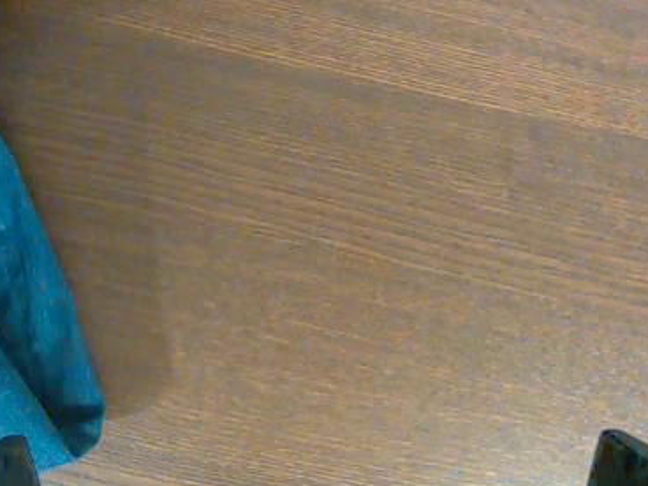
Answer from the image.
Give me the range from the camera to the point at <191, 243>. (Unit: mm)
around 327 millimetres

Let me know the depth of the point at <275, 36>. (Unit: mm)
around 348 millimetres

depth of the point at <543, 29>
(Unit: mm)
around 357 millimetres

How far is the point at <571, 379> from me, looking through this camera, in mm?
around 325 millimetres

